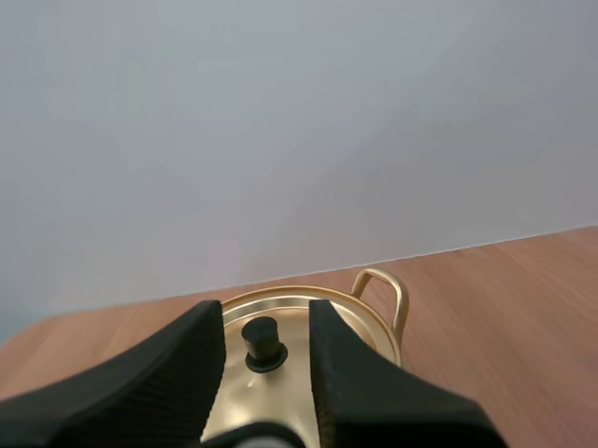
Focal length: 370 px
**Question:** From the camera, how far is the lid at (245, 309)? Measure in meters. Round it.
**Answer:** 0.28

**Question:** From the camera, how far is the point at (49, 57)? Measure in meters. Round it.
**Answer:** 0.33

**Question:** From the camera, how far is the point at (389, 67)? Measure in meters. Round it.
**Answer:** 0.36

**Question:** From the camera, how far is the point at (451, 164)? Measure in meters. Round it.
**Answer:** 0.41

